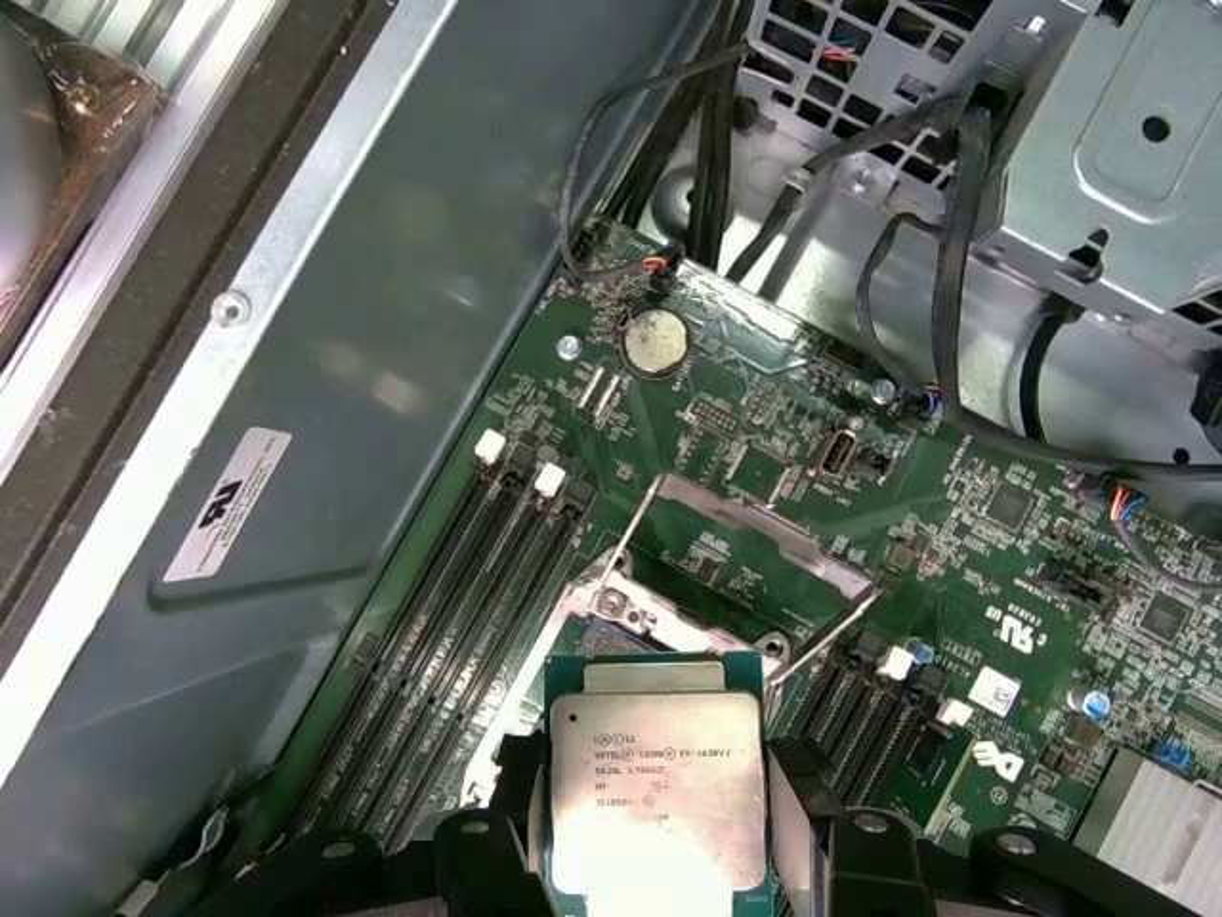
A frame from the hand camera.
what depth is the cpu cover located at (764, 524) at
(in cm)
~23.7 cm
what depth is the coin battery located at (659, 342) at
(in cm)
~23.8 cm
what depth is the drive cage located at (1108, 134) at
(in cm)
~16.1 cm
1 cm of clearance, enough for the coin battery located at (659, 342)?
no
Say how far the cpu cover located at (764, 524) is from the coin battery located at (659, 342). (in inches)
~2.6 in
